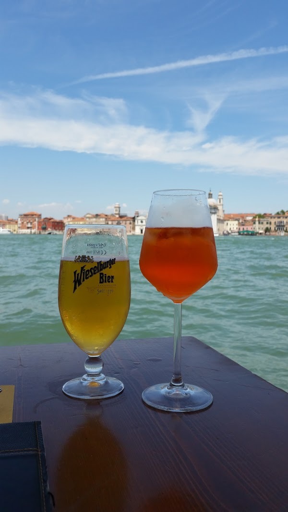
I'd like the real length of the glass stem near (176,348), please. (Unit: cm) A rough figure will do. Use a full sentence.

Judging from the image, the glass stem near (176,348) is about 9 cm long.

Determine whether the golden beer near (94,302) is narrower than 4 cm.

no

Does the orange cocktail near (178,259) fit in 4.9 cm of space side to side?

no

How long do you think the glass base near (177,398) is? (Unit: cm) A rough figure will do. Use a full sentence.

The longest side of the glass base near (177,398) is approximately 7 cm.

